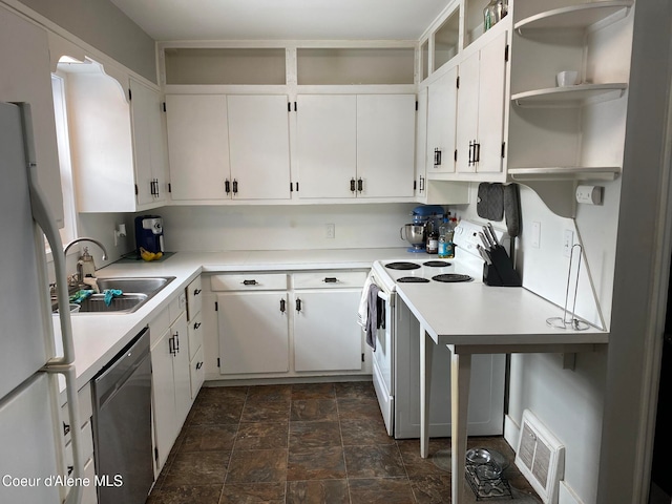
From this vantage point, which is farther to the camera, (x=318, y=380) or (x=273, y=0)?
(x=318, y=380)

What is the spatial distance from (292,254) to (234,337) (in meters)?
0.75

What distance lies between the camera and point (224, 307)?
3.38m

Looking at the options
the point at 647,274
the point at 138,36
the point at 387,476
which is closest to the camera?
the point at 647,274

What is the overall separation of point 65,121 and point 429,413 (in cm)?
266

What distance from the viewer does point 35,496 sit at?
3.44 ft

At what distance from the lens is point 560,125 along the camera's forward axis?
6.57ft

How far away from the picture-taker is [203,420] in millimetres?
3061

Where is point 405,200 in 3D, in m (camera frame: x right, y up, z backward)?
(0.53, 0.39, -3.68)

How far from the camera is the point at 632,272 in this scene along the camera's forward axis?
1.74 meters

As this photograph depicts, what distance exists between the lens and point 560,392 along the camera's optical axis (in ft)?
7.22

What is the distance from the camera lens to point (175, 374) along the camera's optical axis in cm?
270

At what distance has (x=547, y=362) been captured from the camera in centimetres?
231

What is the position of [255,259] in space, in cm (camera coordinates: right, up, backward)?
(-58, -6, -351)

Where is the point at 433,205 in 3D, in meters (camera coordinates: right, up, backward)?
(0.74, 0.36, -3.73)

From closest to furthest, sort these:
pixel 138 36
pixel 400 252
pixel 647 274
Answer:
1. pixel 647 274
2. pixel 138 36
3. pixel 400 252

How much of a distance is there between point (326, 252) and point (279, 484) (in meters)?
1.79

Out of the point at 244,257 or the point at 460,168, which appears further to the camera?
the point at 244,257

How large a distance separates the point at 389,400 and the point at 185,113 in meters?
2.39

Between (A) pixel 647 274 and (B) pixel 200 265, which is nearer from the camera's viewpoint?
(A) pixel 647 274

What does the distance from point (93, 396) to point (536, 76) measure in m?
2.05

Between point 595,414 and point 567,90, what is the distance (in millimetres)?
1248

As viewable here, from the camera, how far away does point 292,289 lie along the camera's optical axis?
3402 millimetres
